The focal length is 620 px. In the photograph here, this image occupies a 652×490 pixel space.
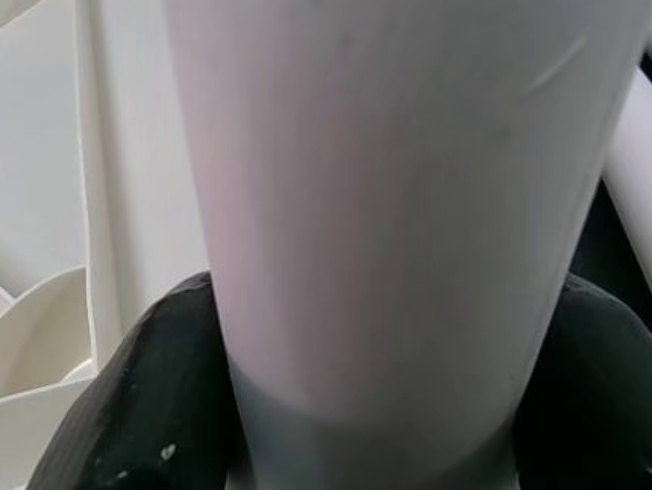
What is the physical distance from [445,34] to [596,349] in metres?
0.036

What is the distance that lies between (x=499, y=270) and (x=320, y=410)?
0.021 meters

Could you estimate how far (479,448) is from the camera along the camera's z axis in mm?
64

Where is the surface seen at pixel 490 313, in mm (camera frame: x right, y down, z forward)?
(14, 6, 53)

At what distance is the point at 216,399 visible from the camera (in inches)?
2.52

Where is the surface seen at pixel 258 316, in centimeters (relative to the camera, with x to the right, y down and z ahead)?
(-0.6, 0.7, 5.7)

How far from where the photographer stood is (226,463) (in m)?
0.069

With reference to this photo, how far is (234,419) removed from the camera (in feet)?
0.225

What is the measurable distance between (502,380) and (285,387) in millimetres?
21

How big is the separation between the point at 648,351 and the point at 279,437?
3.9cm

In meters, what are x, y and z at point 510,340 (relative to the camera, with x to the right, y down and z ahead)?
(0.017, 0.009, 0.057)

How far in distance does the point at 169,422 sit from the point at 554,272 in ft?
0.126

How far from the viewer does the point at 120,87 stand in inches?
9.25

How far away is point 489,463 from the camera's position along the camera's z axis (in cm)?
6.7

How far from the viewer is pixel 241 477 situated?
72 mm

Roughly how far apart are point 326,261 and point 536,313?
0.069 feet

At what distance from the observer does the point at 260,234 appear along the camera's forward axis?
0.172 feet

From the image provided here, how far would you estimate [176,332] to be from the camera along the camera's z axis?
6.7cm
